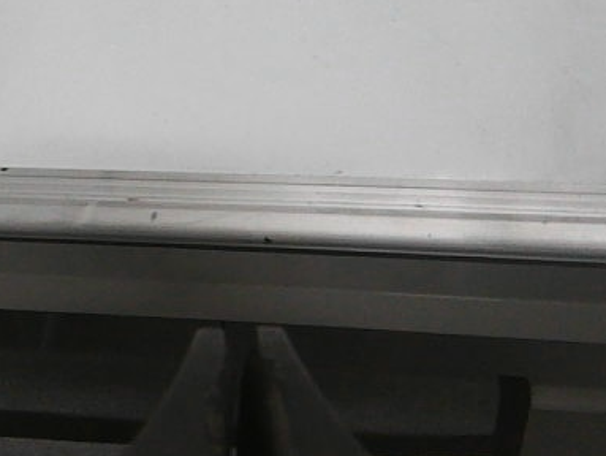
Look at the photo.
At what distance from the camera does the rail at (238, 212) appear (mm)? 230 millimeters
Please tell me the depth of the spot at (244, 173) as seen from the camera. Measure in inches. 9.1 inches
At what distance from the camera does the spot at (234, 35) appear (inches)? 9.0 inches
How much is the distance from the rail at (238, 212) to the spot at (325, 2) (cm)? 6.7 centimeters
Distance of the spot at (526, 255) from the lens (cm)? 22.6 centimeters
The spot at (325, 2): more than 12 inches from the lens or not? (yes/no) No
